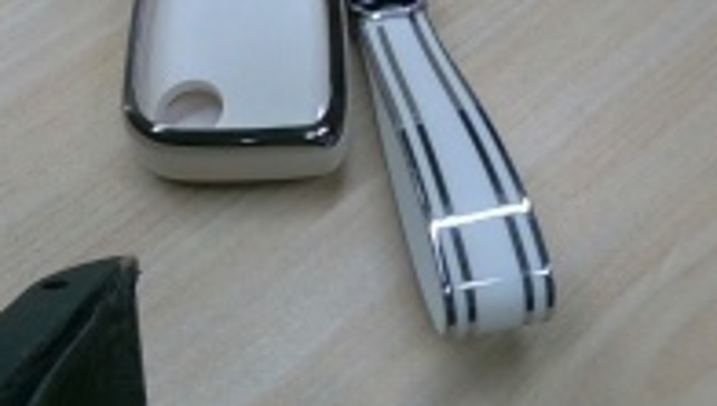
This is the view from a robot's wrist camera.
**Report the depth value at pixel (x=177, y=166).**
14.5 centimeters

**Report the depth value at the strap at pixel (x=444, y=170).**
13.2 centimeters

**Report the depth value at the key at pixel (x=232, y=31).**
15.1 centimeters

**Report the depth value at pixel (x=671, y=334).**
13.7 centimeters

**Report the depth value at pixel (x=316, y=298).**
13.9 centimeters

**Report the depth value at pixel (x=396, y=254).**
14.4 centimeters

